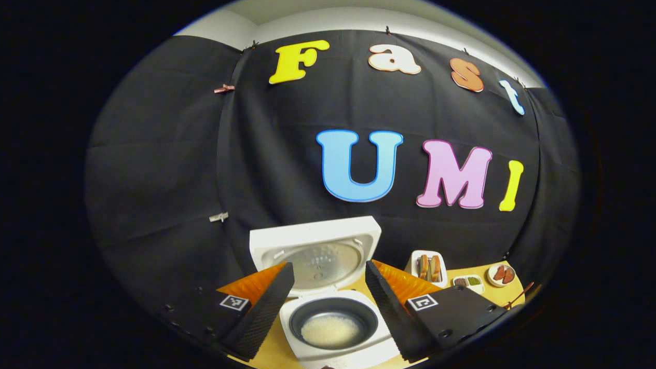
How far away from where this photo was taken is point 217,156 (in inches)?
26.15

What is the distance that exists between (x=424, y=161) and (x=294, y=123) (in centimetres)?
55.4

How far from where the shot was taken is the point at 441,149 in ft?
1.73

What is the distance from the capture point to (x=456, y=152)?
507 millimetres

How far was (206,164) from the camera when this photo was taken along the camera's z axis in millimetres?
612

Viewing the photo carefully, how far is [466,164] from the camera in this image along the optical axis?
0.50 meters

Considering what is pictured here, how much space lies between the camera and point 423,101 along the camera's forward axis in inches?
20.13

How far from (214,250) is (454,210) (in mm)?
1128

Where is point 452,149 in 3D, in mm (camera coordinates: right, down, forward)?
(494, -162, 510)

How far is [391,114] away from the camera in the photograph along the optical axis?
0.56m

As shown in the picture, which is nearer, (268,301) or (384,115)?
(268,301)

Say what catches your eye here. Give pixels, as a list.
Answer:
- white rice cooker (337, 335)

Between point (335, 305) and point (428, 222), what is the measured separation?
50.9cm

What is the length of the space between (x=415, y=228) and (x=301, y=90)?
82.9 centimetres

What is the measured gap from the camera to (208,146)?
1.991 ft

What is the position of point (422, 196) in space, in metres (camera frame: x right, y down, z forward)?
(0.369, 0.054, 0.575)

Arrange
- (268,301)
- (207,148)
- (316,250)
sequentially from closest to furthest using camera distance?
(268,301), (316,250), (207,148)

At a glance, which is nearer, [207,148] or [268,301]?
[268,301]
